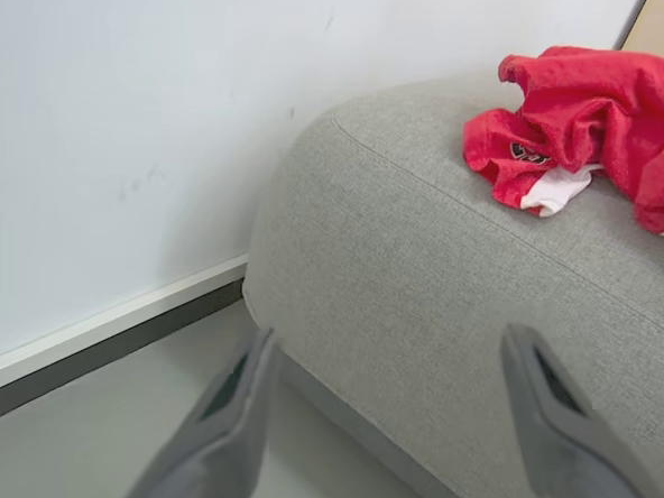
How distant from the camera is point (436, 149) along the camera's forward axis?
44.8 cm

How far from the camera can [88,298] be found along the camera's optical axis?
0.56 meters

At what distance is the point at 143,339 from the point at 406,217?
378 mm

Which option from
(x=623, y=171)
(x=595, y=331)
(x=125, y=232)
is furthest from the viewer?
(x=125, y=232)

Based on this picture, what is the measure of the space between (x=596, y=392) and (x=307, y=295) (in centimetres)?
25.7

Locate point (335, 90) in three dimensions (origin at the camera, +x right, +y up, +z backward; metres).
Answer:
(0.006, 0.195, -0.694)

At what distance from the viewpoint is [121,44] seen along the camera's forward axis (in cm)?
45.1

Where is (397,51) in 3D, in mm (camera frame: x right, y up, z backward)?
(88, 261, -742)

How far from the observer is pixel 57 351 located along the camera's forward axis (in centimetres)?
54.6

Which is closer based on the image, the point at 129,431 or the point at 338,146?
the point at 338,146

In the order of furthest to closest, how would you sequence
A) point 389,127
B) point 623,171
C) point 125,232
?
point 125,232, point 389,127, point 623,171

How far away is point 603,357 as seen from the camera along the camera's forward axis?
0.35 metres

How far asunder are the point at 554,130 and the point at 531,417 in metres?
0.37

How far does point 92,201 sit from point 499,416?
0.40m

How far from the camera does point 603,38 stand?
1.41m

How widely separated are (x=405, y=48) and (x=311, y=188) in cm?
36.9

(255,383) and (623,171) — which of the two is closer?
(255,383)

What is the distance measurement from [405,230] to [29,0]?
30.0 centimetres

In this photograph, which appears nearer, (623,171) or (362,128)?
(623,171)

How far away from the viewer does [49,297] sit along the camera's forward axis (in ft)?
1.72

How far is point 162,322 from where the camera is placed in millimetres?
660

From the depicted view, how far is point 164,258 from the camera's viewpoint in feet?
2.02

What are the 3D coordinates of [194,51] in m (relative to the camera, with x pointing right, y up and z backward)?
(-0.120, 0.173, -0.506)
